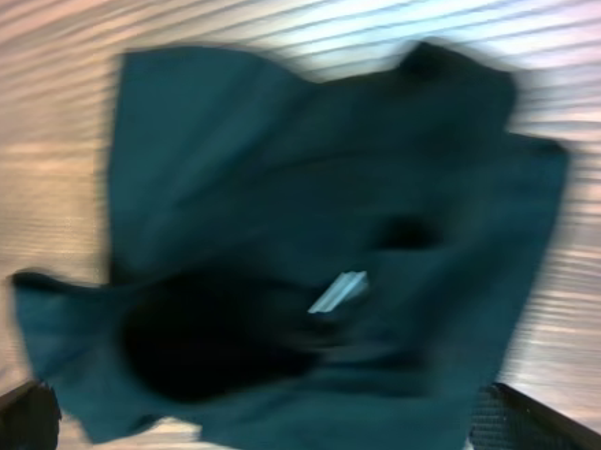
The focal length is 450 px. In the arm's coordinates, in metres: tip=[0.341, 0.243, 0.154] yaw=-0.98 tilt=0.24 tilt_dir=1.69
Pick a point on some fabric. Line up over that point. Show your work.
Fabric: pixel (290, 181)
Where the gripper would land: (325, 225)
Gap right in the picture ≈ -0.019 m
Gap up in the picture ≈ 0.021 m
Picture right, in the arm's axes = (cos(yaw), sin(yaw)) = (cos(-0.98), sin(-0.98)) = (0.557, -0.830)
Picture up, in the arm's axes = (-sin(yaw), cos(yaw)) = (0.830, 0.557)
Move = gap right × picture right + gap up × picture up = -0.019 × (0.557, -0.830) + 0.021 × (0.830, 0.557) = (0.007, 0.027) m
Target = tip + move = (0.341, 0.243) + (0.007, 0.027) = (0.348, 0.270) m
Distance to move = √(0.007² + 0.027²) = 0.028 m
Lined up to begin with (within 0.02 m)? 0.028 ≥ 0.02, so no
